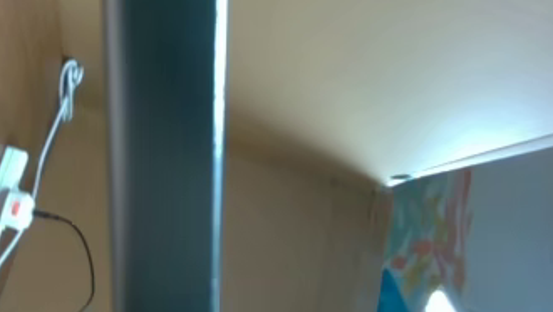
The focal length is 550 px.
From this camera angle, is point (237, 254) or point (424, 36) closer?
point (424, 36)

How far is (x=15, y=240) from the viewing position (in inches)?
36.76

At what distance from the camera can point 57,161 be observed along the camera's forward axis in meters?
1.077

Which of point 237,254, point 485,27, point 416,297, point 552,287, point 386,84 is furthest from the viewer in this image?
point 416,297

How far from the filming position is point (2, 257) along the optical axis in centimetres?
86.9

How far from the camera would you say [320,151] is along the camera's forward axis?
1138mm

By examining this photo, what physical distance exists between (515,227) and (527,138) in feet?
7.238

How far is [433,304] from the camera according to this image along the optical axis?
2810 millimetres

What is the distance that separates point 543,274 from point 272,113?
85.12 inches

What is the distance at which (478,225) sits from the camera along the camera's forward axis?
3094 mm

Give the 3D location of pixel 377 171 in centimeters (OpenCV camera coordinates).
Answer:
(20.6, 3.3, 119.6)

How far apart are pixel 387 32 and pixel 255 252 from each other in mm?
653

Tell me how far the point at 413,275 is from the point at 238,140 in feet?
6.923

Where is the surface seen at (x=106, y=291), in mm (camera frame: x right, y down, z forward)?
(-347, 277, 1071)

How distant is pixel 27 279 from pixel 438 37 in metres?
0.857

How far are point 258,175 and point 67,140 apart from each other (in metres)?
0.421

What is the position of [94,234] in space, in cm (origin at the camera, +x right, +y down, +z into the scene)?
(-37.6, 16.2, 108.3)

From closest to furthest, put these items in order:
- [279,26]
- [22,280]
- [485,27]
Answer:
[485,27] → [279,26] → [22,280]

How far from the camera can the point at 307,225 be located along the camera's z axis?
123.6cm

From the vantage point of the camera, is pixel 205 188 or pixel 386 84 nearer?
pixel 205 188

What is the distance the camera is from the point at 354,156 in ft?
3.723

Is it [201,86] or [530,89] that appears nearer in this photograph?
[201,86]

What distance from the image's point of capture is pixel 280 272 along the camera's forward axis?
1195 mm
